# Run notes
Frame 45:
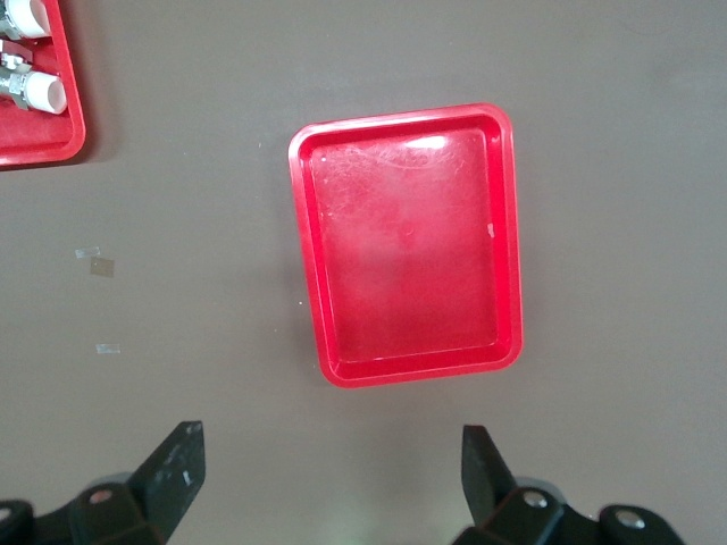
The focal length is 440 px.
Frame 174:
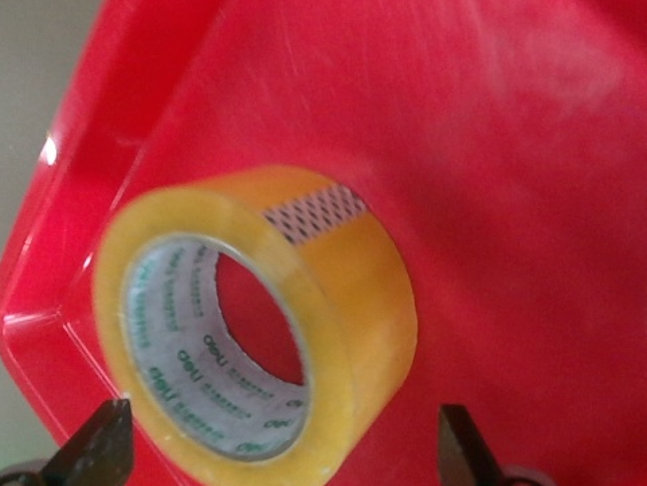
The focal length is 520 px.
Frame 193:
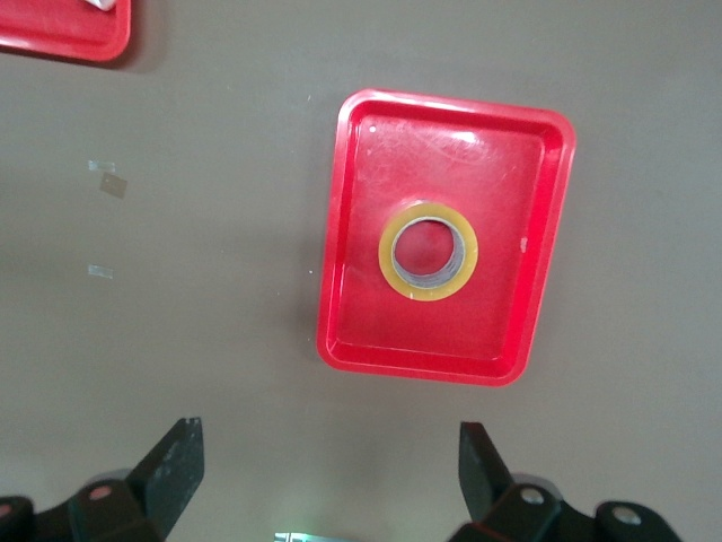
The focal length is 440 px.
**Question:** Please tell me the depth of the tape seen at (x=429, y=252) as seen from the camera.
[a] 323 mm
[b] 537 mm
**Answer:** b

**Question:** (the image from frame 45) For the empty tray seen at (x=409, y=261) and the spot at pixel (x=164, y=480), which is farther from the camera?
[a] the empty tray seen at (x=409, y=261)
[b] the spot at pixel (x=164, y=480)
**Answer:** a

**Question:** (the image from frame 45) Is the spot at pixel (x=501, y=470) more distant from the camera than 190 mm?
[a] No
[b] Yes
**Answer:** a

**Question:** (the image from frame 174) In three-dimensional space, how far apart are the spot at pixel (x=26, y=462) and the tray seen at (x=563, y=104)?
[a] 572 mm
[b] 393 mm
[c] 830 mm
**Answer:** b

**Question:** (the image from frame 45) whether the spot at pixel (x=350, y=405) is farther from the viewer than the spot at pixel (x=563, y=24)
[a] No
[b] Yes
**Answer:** b

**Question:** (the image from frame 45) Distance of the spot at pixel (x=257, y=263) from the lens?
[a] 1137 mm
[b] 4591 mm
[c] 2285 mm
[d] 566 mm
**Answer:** d

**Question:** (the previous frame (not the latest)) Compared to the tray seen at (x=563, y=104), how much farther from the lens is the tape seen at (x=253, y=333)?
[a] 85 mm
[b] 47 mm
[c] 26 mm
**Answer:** a

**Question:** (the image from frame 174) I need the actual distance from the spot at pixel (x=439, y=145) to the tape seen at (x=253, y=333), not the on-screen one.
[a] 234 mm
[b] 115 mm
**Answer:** b

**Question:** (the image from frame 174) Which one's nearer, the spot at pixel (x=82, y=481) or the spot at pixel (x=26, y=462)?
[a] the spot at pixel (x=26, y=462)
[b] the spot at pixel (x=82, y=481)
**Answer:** b

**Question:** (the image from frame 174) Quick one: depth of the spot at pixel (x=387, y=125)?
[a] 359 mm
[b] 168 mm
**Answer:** b

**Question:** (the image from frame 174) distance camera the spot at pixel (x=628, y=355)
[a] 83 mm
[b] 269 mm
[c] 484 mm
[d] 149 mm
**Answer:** d

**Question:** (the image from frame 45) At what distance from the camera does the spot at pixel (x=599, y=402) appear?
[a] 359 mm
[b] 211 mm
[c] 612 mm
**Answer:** c

